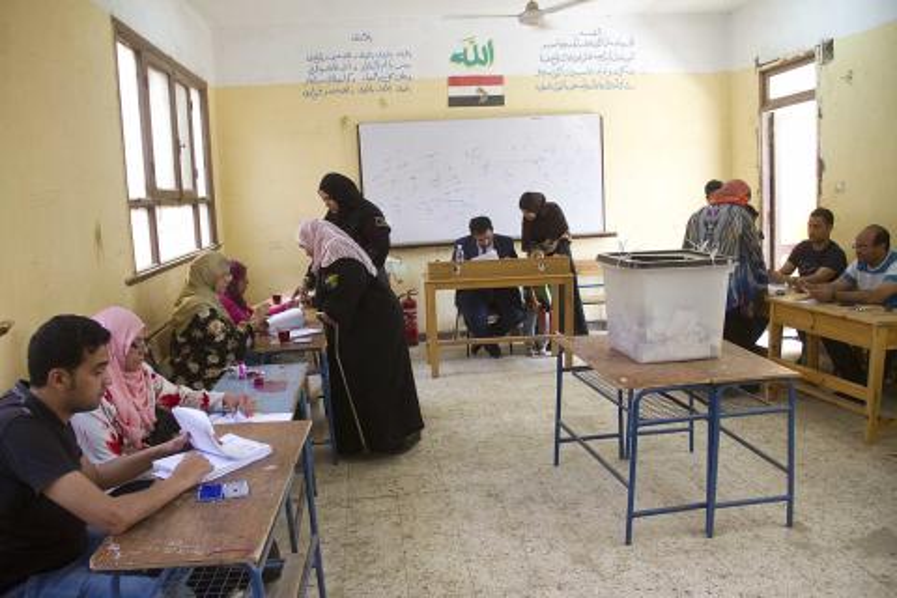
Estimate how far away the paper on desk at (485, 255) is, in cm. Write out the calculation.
Endpoints: (471, 258), (499, 257)
True size ≈ 21.9 cm
Size in the image = √((499 − 471)² + (258 − 257)²) = 28 px
Focal length ≈ 770 px
Distance = focal length × true size / size in the image = 770 × 21.9 / 28 = 602.2 cm
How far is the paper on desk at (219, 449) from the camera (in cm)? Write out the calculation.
Endpoints: (158, 459), (263, 459)
True size ≈ 26.8 cm
Size in the image = 263 − 158 = 105 px
Distance = focal length × true size / size in the image = 770 × 26.8 / 105 = 196.5 cm
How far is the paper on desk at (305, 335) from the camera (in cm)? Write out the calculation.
Endpoints: (290, 336), (323, 333)
True size ≈ 16.7 cm
Size in the image = √((323 − 290)² + (336 − 333)²) = 33 px
Distance = focal length × true size / size in the image = 770 × 16.7 / 33 = 389.7 cm
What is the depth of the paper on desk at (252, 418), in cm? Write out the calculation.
Endpoints: (210, 418), (293, 415)
True size ≈ 26.7 cm
Size in the image = √((293 − 210)² + (418 − 415)²) = 83 px
Distance = focal length × true size / size in the image = 770 × 26.7 / 83 = 247.7 cm
